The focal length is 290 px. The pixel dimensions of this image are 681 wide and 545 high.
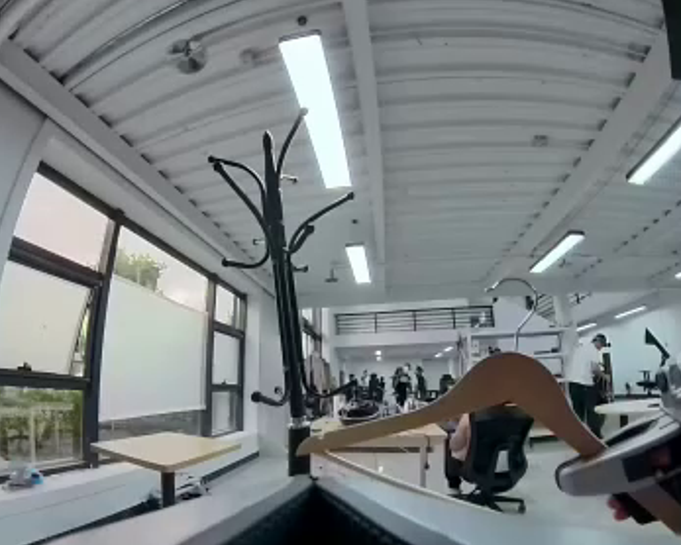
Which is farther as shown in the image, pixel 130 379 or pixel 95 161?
pixel 130 379

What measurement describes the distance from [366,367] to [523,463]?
2.76 meters

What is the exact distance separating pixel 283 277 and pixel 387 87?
1.83 metres

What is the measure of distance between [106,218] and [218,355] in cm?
231.5

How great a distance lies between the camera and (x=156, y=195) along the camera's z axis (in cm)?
240.5

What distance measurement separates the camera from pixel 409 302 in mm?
4600

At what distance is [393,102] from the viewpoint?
204.3 cm

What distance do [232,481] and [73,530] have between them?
1.98 m

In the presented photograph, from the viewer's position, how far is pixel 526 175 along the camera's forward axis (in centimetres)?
273.8

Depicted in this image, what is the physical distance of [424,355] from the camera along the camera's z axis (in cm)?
434.2

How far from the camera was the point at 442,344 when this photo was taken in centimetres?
439.9

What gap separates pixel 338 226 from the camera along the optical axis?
3.59m

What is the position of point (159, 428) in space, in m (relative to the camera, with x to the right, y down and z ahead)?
(-1.856, 1.532, 2.407)

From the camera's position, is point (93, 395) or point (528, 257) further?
point (528, 257)

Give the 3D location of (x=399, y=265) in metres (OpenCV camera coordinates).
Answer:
(0.873, -0.113, 4.445)

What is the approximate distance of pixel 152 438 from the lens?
139.4cm

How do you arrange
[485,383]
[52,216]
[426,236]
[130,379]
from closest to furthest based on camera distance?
[485,383], [52,216], [130,379], [426,236]
